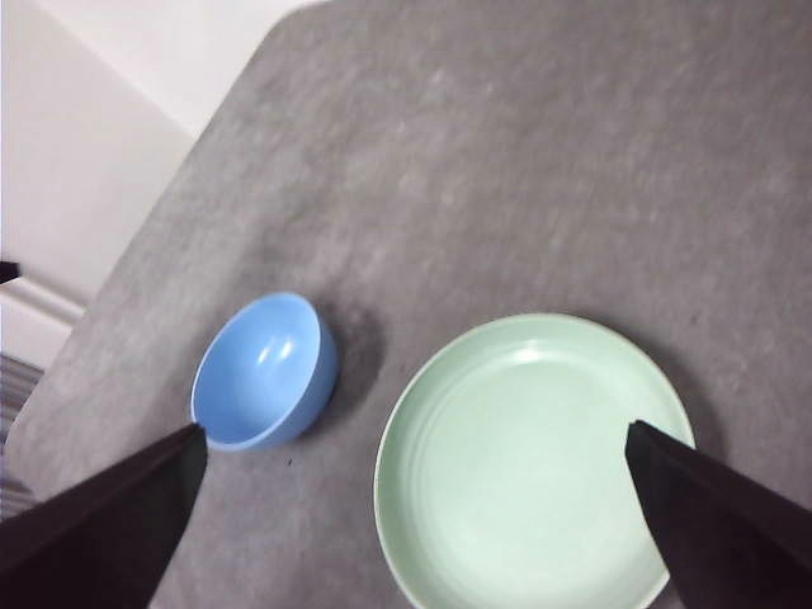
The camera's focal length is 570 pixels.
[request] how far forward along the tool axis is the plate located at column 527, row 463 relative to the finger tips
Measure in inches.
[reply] 8 in
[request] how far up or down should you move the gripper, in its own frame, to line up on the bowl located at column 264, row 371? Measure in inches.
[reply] 7 in down
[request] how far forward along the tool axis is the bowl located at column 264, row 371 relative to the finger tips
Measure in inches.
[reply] 14 in
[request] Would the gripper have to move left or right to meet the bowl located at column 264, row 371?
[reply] left
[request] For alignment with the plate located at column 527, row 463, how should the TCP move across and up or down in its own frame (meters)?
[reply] 0.07 m right / 0.15 m down
